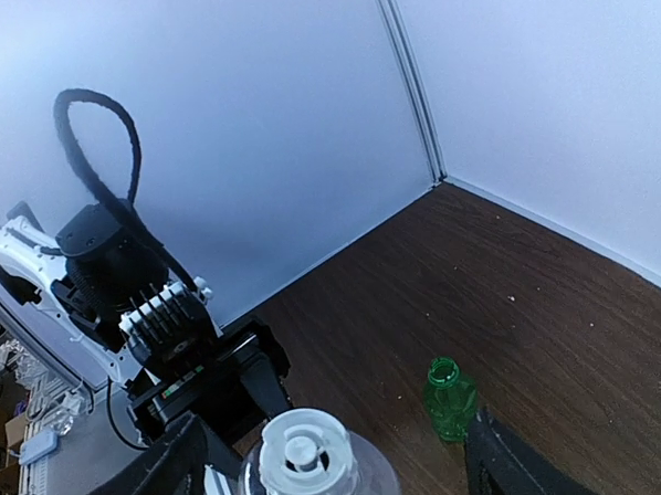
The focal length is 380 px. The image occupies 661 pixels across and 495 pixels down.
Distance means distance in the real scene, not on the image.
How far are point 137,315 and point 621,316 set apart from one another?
59.9cm

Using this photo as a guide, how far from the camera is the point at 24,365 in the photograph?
0.813 meters

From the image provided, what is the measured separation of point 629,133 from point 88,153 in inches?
33.88

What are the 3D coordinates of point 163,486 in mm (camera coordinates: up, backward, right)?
(-53, -65, -36)

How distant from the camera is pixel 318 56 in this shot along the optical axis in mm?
675

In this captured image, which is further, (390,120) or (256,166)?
(390,120)

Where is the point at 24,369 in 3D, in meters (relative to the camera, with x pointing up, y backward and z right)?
(-0.371, -0.819, -0.910)

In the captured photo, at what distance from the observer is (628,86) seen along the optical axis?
36.1 centimetres

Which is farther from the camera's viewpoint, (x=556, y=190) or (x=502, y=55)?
(x=556, y=190)

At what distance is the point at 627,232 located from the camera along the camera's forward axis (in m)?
0.482

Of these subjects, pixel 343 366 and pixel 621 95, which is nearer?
pixel 621 95

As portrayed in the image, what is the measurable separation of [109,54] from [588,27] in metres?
0.737

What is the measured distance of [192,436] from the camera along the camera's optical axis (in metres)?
0.085

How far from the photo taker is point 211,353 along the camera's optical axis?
0.196 m

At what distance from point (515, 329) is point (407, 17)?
63.9 centimetres

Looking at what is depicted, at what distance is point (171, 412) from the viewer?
17.6 centimetres

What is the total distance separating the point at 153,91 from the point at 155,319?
57.3 centimetres

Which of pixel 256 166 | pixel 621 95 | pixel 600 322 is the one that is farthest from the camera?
pixel 256 166

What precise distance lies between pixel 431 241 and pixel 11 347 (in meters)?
1.177

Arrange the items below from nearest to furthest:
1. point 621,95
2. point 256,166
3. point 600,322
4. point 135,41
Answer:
point 621,95
point 600,322
point 135,41
point 256,166

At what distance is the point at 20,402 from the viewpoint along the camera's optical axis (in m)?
0.877

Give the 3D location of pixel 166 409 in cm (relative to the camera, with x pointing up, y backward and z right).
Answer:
(-8.8, -17.7, -8.9)

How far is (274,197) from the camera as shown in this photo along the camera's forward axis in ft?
2.473
